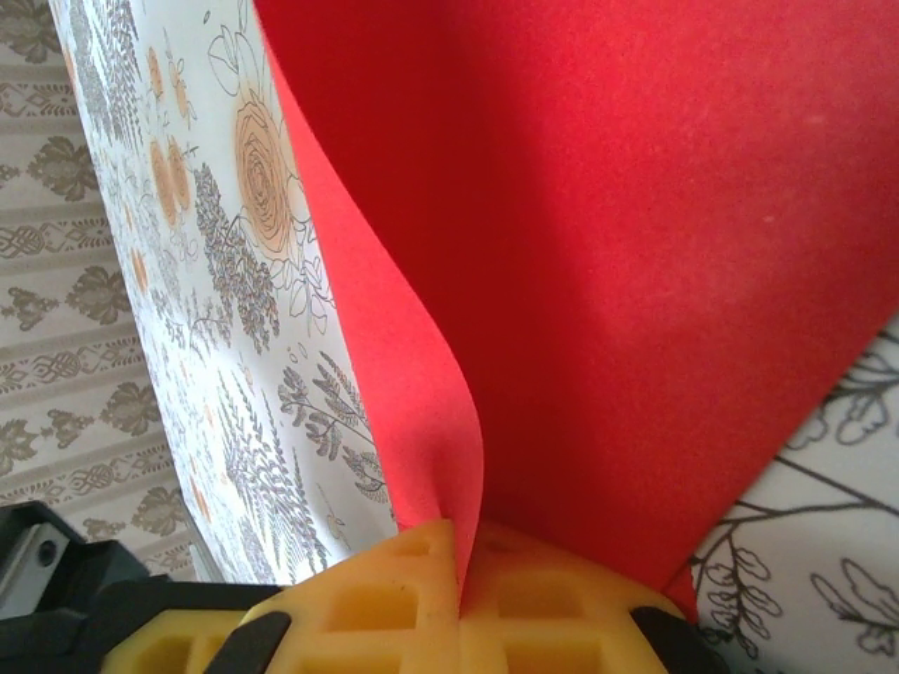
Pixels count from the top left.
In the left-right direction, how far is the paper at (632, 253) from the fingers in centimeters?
right: 1.7

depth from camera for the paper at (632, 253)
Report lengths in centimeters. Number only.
5.6

